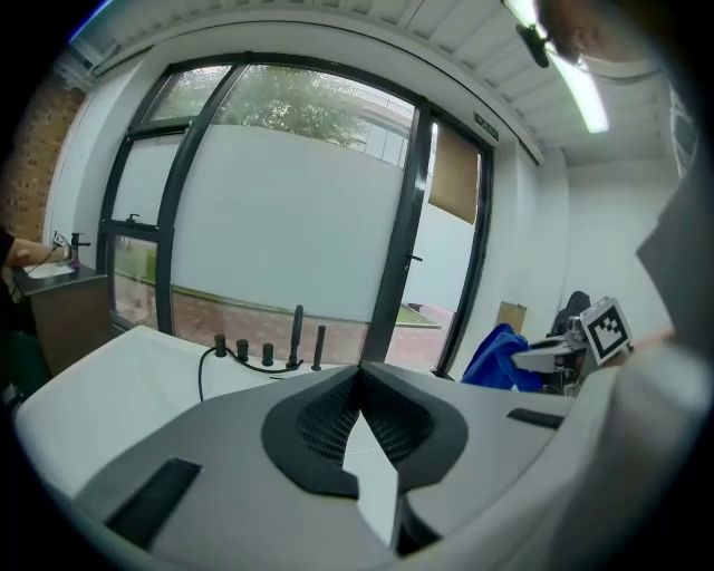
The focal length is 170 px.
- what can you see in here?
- a white table with small black items and a cable, a gripper, dark-framed windows, a door, blue fabric, a black and white square marker, a desk on the left and a ceiling light.
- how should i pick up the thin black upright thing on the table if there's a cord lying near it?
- grip it gently, avoiding the cord
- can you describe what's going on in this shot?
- it's a fisheye view from a gripper held over a white table in a bright room with big dark-framed windows. a few black upright items and a cable sit on the table, and there's some blue fabric off to the right. parts of people show at the edges, and there's greenery and paving outside.
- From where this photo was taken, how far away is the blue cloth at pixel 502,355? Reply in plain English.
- That's 8.4 inches.
